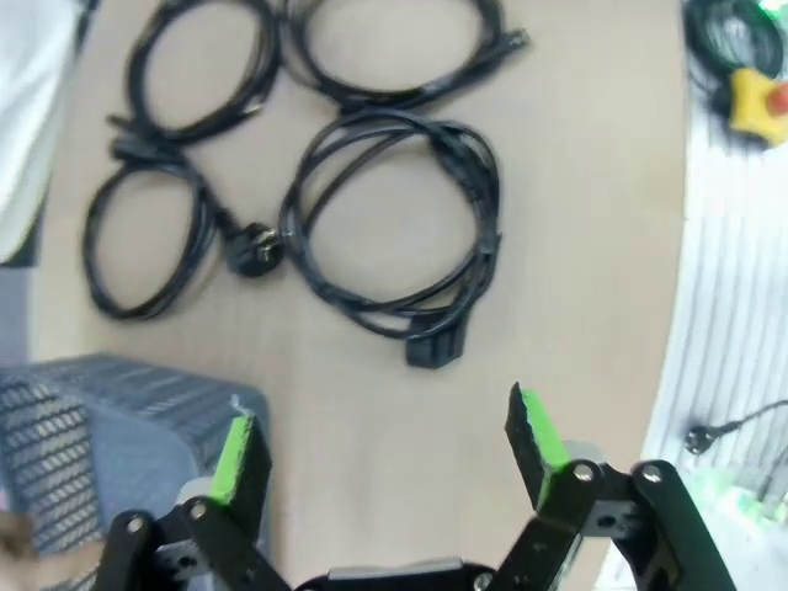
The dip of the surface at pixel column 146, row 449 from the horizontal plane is 1°.
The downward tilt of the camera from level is 82°.
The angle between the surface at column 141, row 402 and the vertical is 5°.
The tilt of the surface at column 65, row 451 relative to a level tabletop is 88°.
